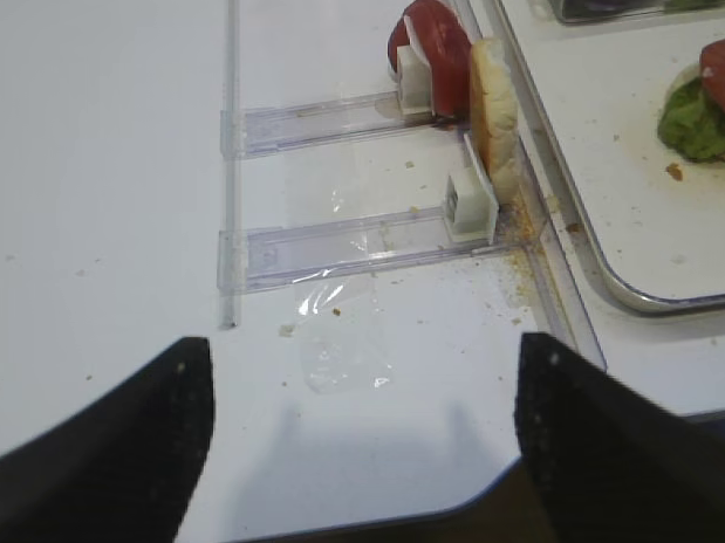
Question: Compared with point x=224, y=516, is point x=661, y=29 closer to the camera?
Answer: No.

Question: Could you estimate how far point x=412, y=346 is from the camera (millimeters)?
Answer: I'd say 295 millimeters.

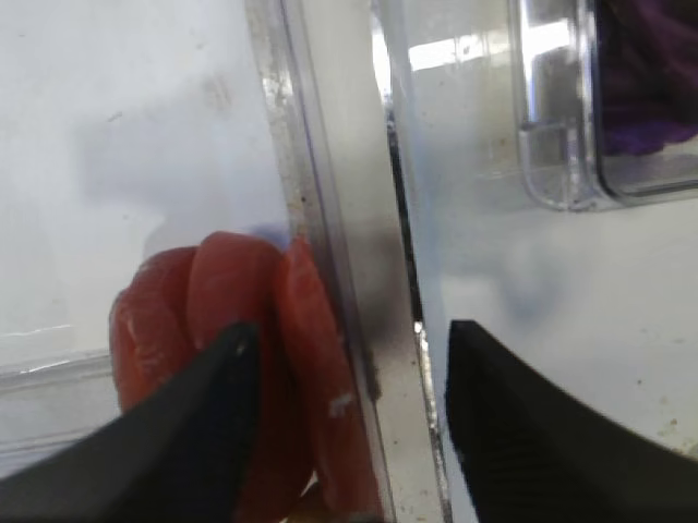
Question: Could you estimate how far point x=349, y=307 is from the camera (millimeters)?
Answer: I'd say 178 millimeters.

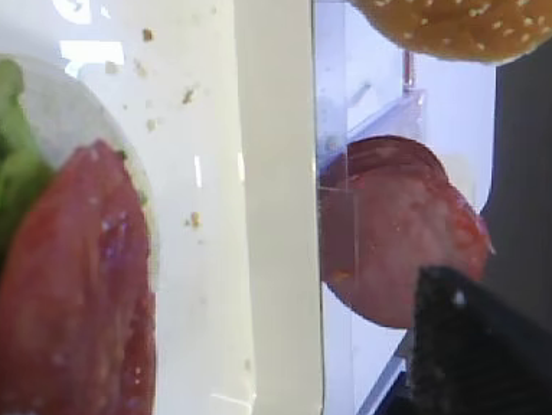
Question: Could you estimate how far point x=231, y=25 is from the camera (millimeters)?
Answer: I'd say 226 millimeters.

